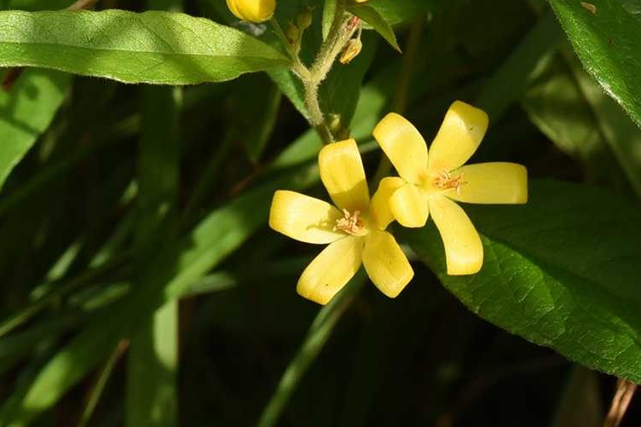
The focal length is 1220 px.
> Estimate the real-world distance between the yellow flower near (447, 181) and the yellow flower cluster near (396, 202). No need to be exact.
12 millimetres
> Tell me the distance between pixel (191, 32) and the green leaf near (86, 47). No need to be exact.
11 millimetres
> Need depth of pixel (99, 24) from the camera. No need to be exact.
121 millimetres
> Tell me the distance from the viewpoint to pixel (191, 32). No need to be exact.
124 millimetres
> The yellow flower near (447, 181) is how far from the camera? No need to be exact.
136 millimetres
